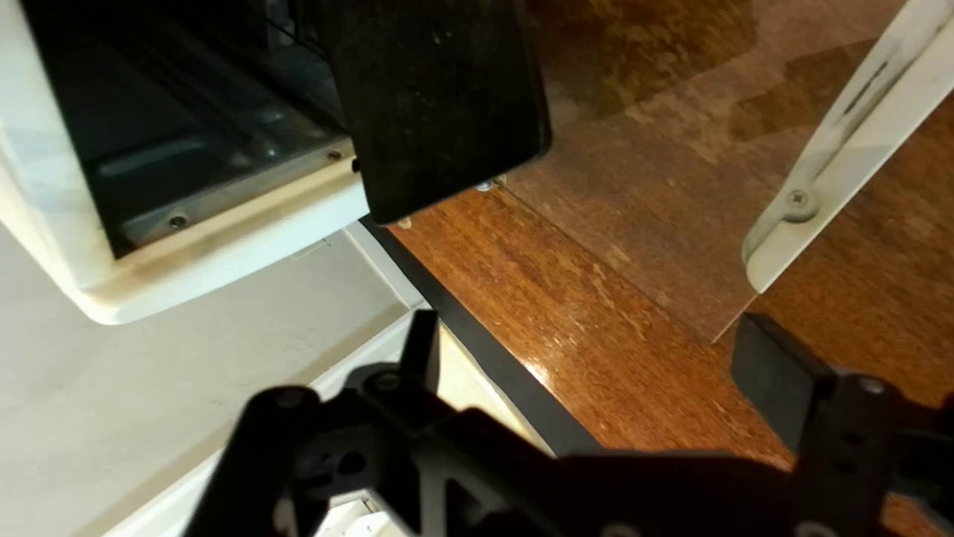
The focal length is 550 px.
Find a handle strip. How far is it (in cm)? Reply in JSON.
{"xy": [843, 156], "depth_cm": 17.0}
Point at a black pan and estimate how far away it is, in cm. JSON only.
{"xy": [439, 112], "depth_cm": 18.0}
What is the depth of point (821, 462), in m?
0.084
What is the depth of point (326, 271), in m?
1.917
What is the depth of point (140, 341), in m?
1.415
